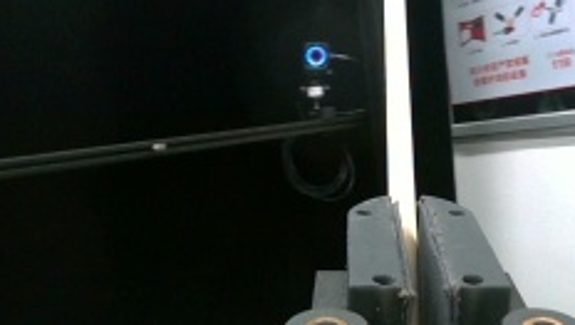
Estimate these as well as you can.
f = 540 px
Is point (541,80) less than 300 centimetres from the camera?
Yes.
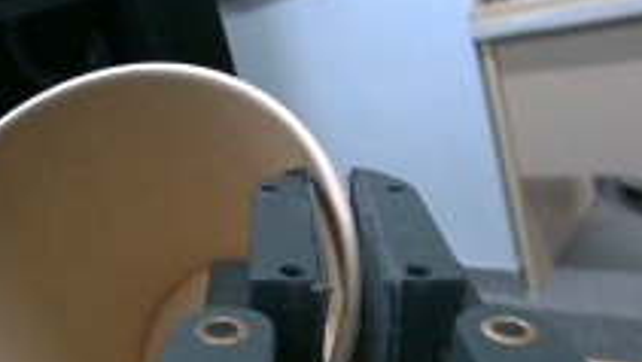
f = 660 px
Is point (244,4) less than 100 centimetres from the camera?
No.
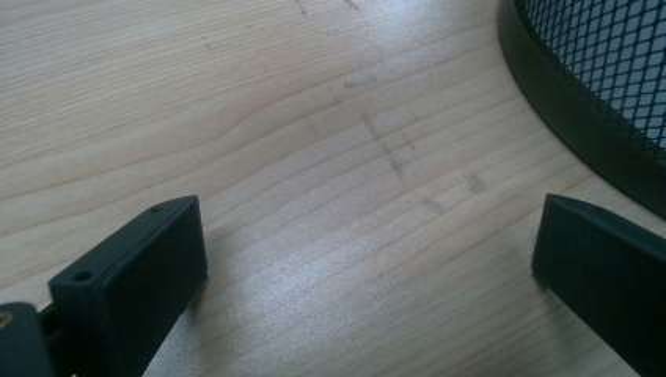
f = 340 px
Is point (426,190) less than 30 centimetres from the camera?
Yes.
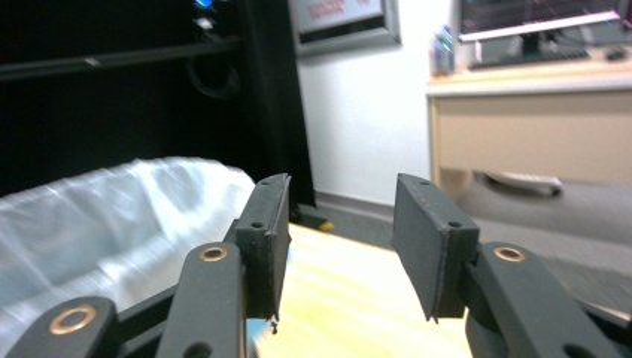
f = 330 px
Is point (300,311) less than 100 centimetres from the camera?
Yes.
